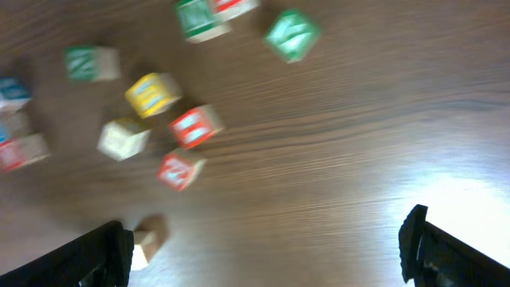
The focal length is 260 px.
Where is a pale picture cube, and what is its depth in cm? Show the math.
Pixel: (124, 135)
Endpoints: (103, 128), (143, 148)
Size in pixels = √((143 − 103)² + (148 − 128)²) = 45 px
True size ≈ 4.6 cm
Distance = focal length × true size ÷ size in pixels = 260 × 4.6 ÷ 45 = 26.6 cm
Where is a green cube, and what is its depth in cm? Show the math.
Pixel: (202, 25)
Endpoints: (181, 24), (214, 13)
Size in pixels = √((214 − 181)² + (24 − 13)²) = 35 px
True size ≈ 3.1 cm
Distance = focal length × true size ÷ size in pixels = 260 × 3.1 ÷ 35 = 23.0 cm
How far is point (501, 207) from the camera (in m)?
0.242
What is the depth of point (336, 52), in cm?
23.6
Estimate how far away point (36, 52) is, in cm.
29.1
